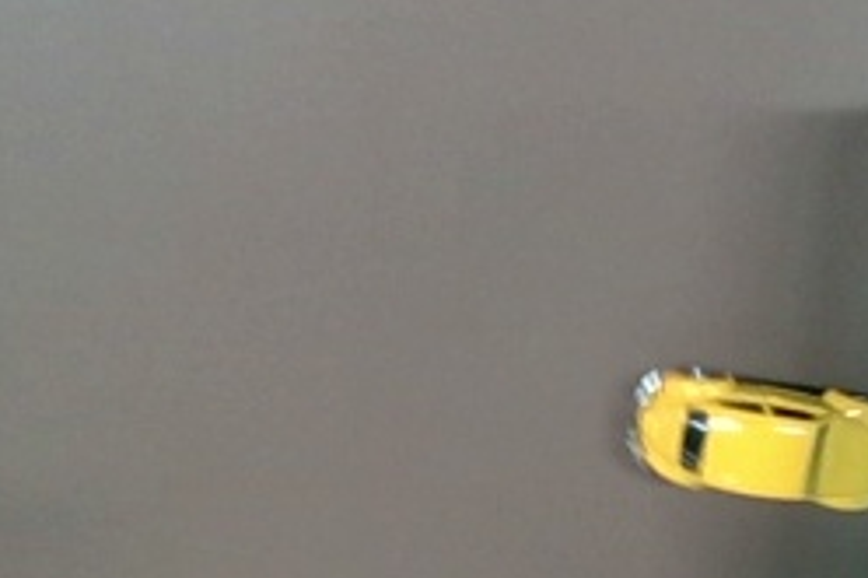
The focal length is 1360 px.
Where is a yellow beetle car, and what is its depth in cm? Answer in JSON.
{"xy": [733, 436], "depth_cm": 54.3}
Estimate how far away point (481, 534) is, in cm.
58.9
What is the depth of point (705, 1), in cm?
54.0
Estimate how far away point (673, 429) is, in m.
0.546
